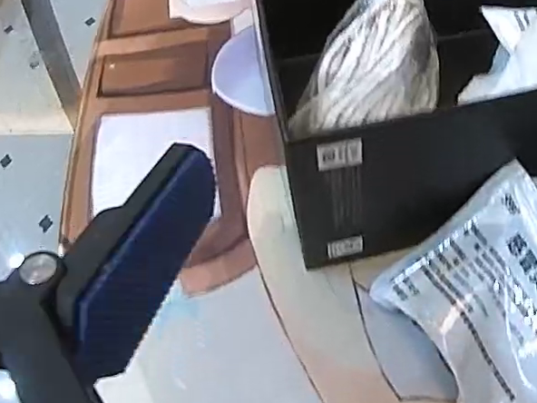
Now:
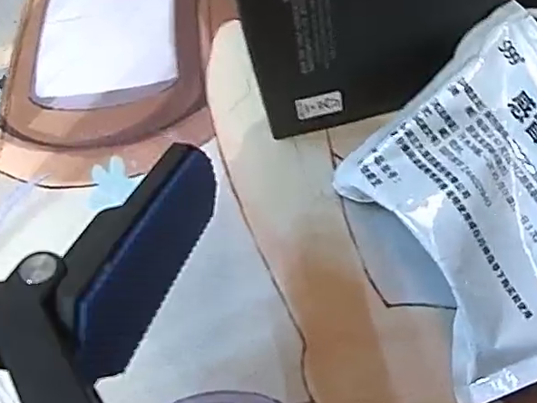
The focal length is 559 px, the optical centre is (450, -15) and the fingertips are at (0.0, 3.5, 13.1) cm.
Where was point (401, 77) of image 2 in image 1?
[415, 223]
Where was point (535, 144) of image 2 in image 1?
[525, 273]
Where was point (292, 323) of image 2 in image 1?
out of view
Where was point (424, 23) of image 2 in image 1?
[435, 185]
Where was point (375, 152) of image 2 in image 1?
[404, 273]
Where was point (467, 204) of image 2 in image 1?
[471, 316]
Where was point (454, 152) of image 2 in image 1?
[463, 276]
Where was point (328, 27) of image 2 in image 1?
[358, 196]
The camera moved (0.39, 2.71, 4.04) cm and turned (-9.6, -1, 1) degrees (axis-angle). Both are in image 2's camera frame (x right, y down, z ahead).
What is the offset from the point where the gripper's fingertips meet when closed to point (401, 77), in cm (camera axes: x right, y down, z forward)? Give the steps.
Match in image 1: (415, 223)
Lens distortion: too large to triangulate
Depth ≈ 15.2 cm
Right of the camera = (x − centre x) × depth / focal length = (401 − 450) × 15.2 / 559 = -1.3 cm
Down from the camera = (y − centre y) × depth / focal length = (77 − (-15)) × 15.2 / 559 = 2.5 cm
Offset = (right, down, depth) − fingertips = (-1.3, 2.5, 15.2) − (0.0, 3.5, 13.1) = (-1.3, -1.0, 2.1) cm
If I closed now, would that point be between the fingertips? no
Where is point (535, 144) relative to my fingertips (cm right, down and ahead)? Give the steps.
Match in image 1: (525, 273)
Lens distortion: too large to triangulate
Depth ≈ 12.2 cm
Right of the camera = (x − centre x) × depth / focal length = (535 − 450) × 12.2 / 559 = 1.9 cm
Down from the camera = (y − centre y) × depth / focal length = (144 − (-15)) × 12.2 / 559 = 3.5 cm
Offset = (right, down, depth) − fingertips = (1.9, 3.5, 12.2) − (0.0, 3.5, 13.1) = (1.9, 0.0, -0.9) cm
If I closed now, would that point be between the fingertips? yes
